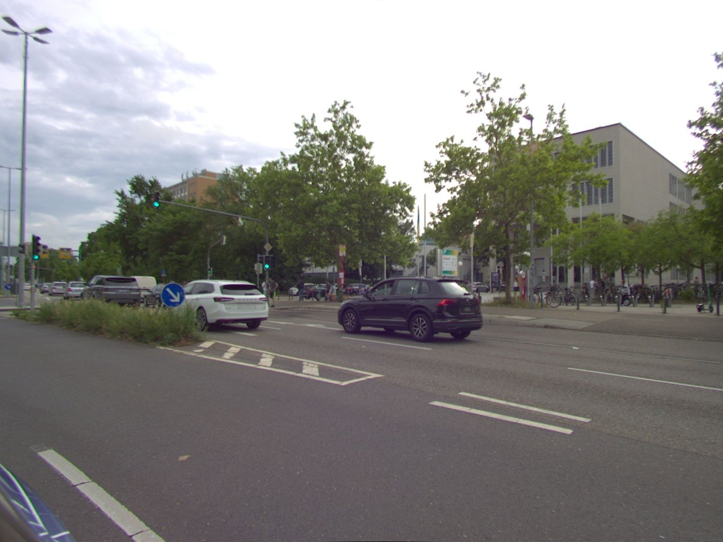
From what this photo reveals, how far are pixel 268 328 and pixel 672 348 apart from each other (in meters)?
10.7

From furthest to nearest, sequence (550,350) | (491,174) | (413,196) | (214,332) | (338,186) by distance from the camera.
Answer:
1. (413,196)
2. (338,186)
3. (491,174)
4. (214,332)
5. (550,350)

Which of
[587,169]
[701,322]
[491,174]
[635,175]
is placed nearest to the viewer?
[701,322]

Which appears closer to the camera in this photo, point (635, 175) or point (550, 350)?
point (550, 350)

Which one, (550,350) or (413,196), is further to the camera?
(413,196)

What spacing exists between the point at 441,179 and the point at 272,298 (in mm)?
13992

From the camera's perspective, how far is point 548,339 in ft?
37.8

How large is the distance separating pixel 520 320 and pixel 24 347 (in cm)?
1380

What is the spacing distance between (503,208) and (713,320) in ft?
29.8

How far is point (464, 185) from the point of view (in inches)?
850

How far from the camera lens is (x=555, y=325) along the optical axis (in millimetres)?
14045

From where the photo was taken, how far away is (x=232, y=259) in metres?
59.9

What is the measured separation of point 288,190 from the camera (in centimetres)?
2853

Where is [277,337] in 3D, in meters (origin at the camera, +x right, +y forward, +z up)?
(-2.14, 11.71, -1.65)

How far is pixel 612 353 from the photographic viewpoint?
366 inches

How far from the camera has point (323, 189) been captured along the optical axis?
2961cm

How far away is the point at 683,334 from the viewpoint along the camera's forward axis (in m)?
11.7

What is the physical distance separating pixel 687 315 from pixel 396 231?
68.2ft

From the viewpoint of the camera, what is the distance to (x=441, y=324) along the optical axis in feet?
34.6

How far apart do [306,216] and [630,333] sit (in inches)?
804

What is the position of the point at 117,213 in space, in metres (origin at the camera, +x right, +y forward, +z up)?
(-42.34, 80.56, 9.69)

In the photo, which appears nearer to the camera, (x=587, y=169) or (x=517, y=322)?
(x=517, y=322)

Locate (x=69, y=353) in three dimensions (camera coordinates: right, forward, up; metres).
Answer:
(-5.84, 9.32, -1.61)
